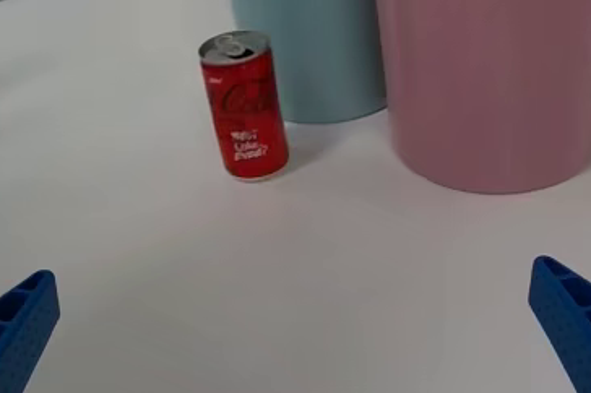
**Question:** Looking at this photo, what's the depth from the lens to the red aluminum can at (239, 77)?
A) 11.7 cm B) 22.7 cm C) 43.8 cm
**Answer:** C) 43.8 cm

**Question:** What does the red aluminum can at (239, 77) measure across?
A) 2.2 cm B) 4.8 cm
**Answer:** B) 4.8 cm

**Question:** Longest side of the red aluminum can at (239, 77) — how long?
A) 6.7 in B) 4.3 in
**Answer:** B) 4.3 in

